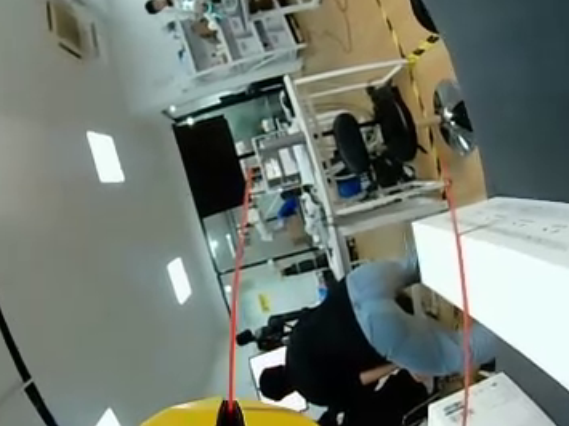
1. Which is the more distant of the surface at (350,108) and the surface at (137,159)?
the surface at (137,159)
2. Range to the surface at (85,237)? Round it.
approximately 257 cm
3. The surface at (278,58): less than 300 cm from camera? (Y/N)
N
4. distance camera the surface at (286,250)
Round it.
approximately 531 cm
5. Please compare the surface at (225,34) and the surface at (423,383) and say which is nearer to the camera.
the surface at (423,383)
